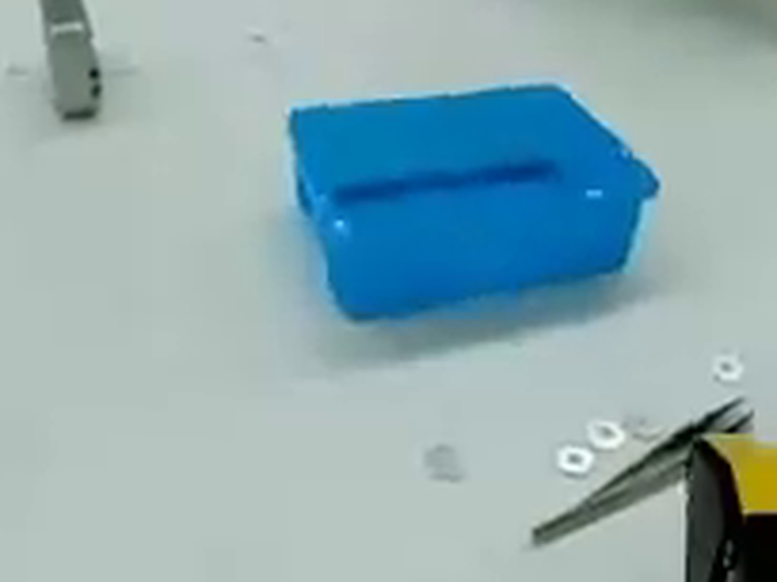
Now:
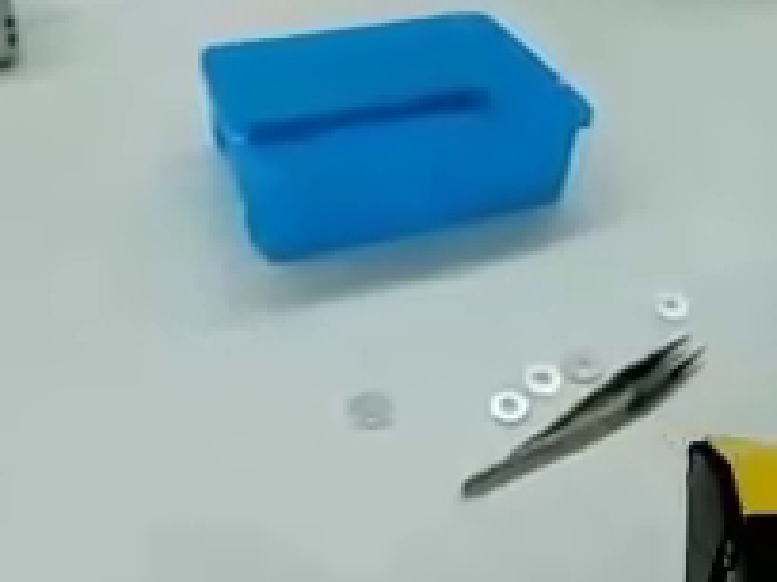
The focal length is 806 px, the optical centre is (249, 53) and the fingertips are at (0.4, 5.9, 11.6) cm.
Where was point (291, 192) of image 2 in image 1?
[371, 252]
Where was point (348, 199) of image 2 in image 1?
[426, 261]
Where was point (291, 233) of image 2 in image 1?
[370, 293]
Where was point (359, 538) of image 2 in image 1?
out of view
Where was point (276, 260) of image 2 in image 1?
[355, 318]
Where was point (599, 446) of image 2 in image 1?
[659, 498]
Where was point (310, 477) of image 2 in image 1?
[375, 526]
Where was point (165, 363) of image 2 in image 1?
[244, 413]
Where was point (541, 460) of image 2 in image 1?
[604, 511]
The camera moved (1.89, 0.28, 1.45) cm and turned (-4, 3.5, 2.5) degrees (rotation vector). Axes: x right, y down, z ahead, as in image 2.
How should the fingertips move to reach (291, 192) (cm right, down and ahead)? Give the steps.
In image 1: (371, 252)
Lens distortion: too large to triangulate
Depth by eye: about 33.0 cm
Right of the camera = (x - centre x) * depth / focal length = (291 - 249) * 33.0 / 806 = 1.7 cm
Down from the camera = (y - centre y) * depth / focal length = (192 - 53) * 33.0 / 806 = 5.7 cm
From the fingertips = (right, down, depth) - fingertips = (1.7, 5.7, 33.0) - (0.4, 5.9, 11.6) = (1.3, -0.2, 21.4) cm
Between the fingers? no
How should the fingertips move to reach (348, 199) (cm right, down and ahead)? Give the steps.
In image 1: (426, 261)
Lens distortion: too large to triangulate
Depth by eye: about 34.0 cm
Right of the camera: about 4.3 cm
Down from the camera: about 6.3 cm
From the fingertips = (right, down, depth) - fingertips = (4.3, 6.3, 34.0) - (0.4, 5.9, 11.6) = (3.9, 0.4, 22.4) cm
Between the fingers? no
